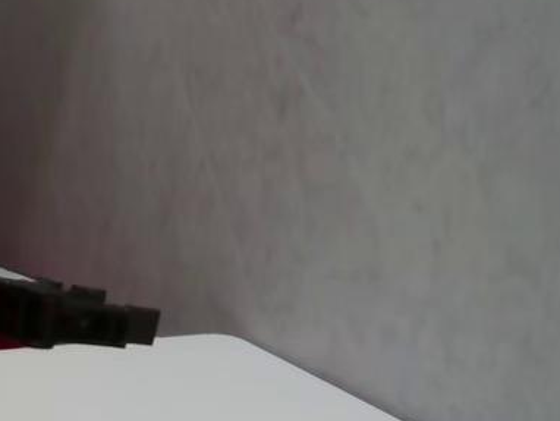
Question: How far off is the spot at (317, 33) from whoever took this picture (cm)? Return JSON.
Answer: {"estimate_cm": 89.1}

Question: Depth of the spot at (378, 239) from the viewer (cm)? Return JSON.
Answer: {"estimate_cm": 82.4}

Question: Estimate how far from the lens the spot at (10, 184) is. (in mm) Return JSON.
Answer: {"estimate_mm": 1444}

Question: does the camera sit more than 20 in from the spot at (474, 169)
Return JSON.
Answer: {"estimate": true}

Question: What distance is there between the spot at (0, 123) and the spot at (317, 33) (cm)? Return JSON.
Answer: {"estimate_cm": 76.9}

